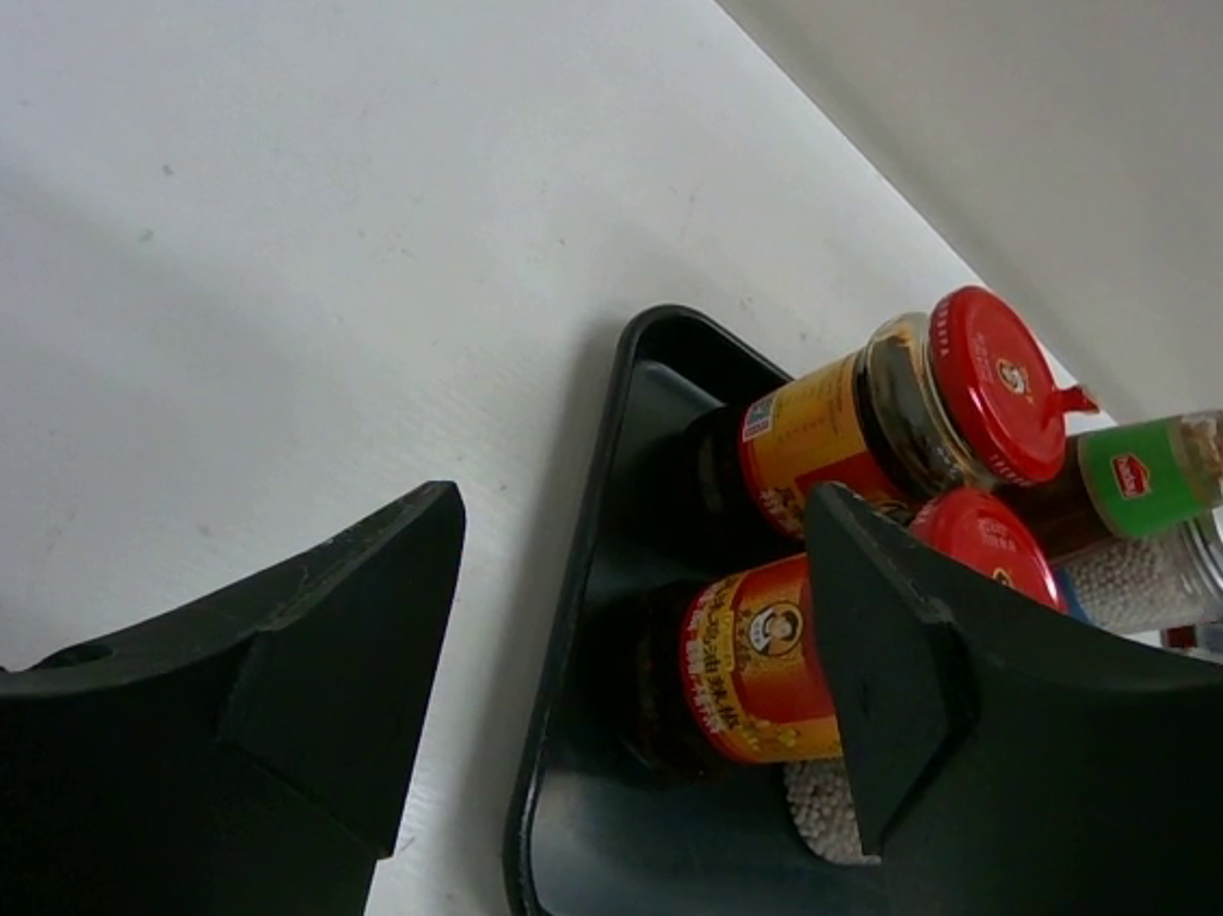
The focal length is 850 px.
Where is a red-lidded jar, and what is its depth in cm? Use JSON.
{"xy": [949, 401], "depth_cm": 24.8}
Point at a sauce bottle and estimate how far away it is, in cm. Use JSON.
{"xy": [1133, 481], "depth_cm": 28.7}
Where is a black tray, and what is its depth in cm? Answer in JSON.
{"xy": [602, 839], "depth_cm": 26.3}
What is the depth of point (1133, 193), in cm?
59.3
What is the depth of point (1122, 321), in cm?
68.4
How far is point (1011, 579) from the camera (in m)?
0.216
